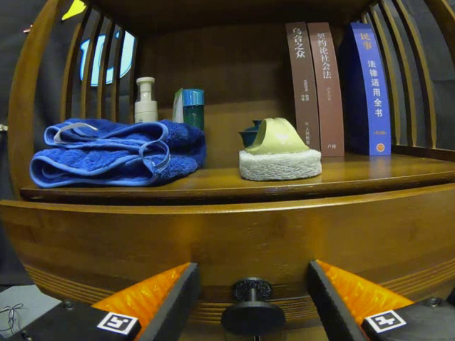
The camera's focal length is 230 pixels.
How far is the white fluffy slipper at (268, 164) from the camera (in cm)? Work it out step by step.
Actual span: about 6.9 cm
Opposite edges: (239, 165), (320, 164)
Span in the image = sqrt((320 - 239)^2 + (165 - 164)^2) = 81 px
Depth = focal length * actual span / span in the image = 230 * 6.9 / 81 = 19.6 cm
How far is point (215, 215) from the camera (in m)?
0.131
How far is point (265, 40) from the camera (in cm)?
46.1
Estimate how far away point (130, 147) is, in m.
0.187
